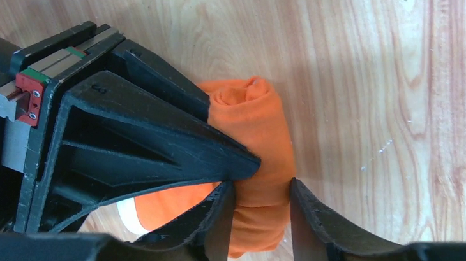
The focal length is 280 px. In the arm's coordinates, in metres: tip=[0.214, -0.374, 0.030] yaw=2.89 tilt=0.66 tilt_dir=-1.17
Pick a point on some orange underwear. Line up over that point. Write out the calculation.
Orange underwear: at (262, 139)
Spot straight below the gripper: (262, 183)
Gap right in the image ≈ 0.005 m
Gap up in the image ≈ 0.029 m
Image right, in the arm's axes = (cos(yaw), sin(yaw)) = (cos(2.89), sin(2.89)) = (-0.969, 0.249)
Image up, in the arm's axes = (-sin(yaw), cos(yaw)) = (-0.249, -0.969)
Move = gap right · image right + gap up · image up = 0.005 · (-0.969, 0.249) + 0.029 · (-0.249, -0.969) = (-0.012, -0.027) m
Goal = tip + move = (0.214, -0.374) + (-0.012, -0.027) = (0.202, -0.401) m
Length of the move = √((-0.012)² + (-0.027)²) = 0.030 m
Lined up before moving (within 0.02 m)? 0.030 ≥ 0.02, so no
